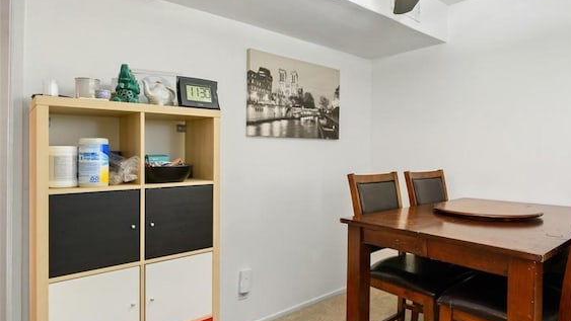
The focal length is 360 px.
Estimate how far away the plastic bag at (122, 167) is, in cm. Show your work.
Edges: (118, 151), (118, 184)
True span ~ 14.6 cm
Span in pixels = 184 - 151 = 33 px
Distance = focal length * true span / span in pixels = 360 * 14.6 / 33 = 159.3 cm
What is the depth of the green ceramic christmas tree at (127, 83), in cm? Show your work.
Edges: (125, 63), (125, 102)
True span ~ 17.1 cm
Span in pixels = 102 - 63 = 39 px
Distance = focal length * true span / span in pixels = 360 * 17.1 / 39 = 157.8 cm
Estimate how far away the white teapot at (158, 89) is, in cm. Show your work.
Edges: (143, 91), (175, 91)
True span ~ 15.5 cm
Span in pixels = 175 - 143 = 32 px
Distance = focal length * true span / span in pixels = 360 * 15.5 / 32 = 174.4 cm
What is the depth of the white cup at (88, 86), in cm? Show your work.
Edges: (74, 85), (99, 85)
True span ~ 10.7 cm
Span in pixels = 99 - 74 = 25 px
Distance = focal length * true span / span in pixels = 360 * 10.7 / 25 = 154.1 cm
